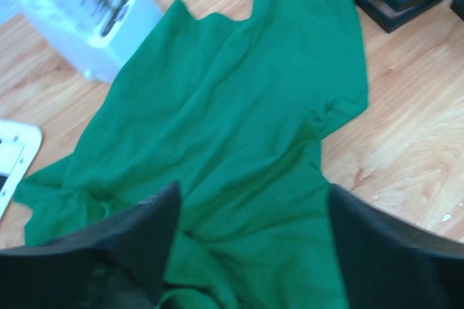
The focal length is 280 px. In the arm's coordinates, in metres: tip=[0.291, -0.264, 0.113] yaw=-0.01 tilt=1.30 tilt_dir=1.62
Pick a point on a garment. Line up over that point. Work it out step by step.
Garment: pixel (237, 122)
Going straight down, the gripper lands at: (278, 220)
Gap right in the picture ~ -0.035 m
Gap up in the picture ~ 0.091 m
Picture right, in the arm's axes = (cos(yaw), sin(yaw)) = (cos(-0.01), sin(-0.01)) = (1.000, -0.010)
Picture up, in the arm's axes = (-sin(yaw), cos(yaw)) = (0.010, 1.000)
Move = gap right * picture right + gap up * picture up = -0.035 * (1.000, -0.010) + 0.091 * (0.010, 1.000) = (-0.034, 0.091) m
New position = tip + move = (0.291, -0.264) + (-0.034, 0.091) = (0.257, -0.173) m
Length of the move = sqrt((-0.034)**2 + 0.091**2) = 0.097 m
Lined up before the move (within 0.02 m)? 0.097 >= 0.02, so no
